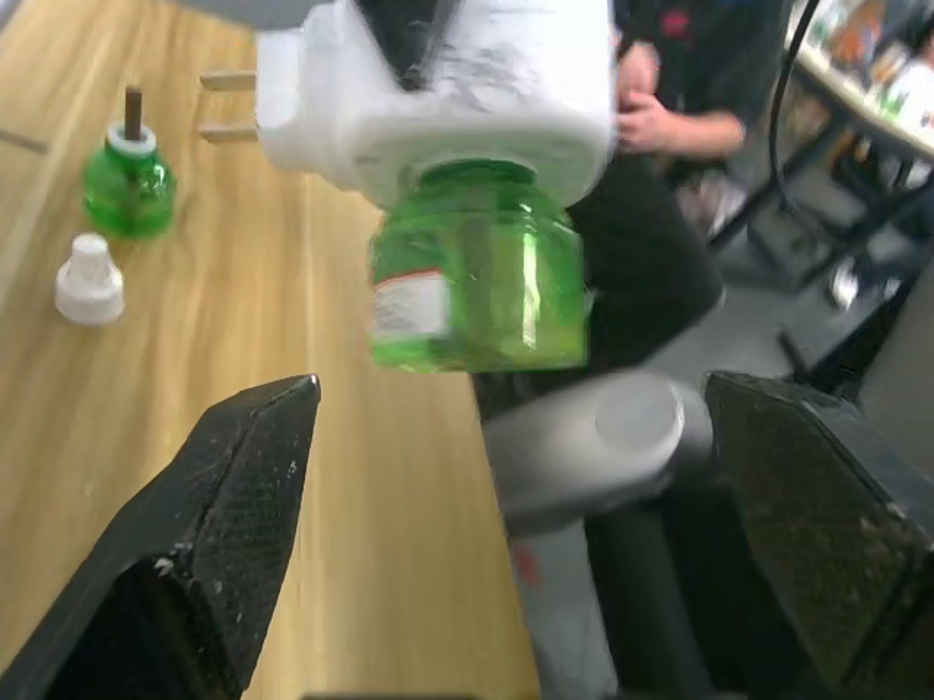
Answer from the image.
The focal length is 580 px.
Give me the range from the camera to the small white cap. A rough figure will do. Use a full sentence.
Seen from the camera, the small white cap lies at a depth of 10 inches.
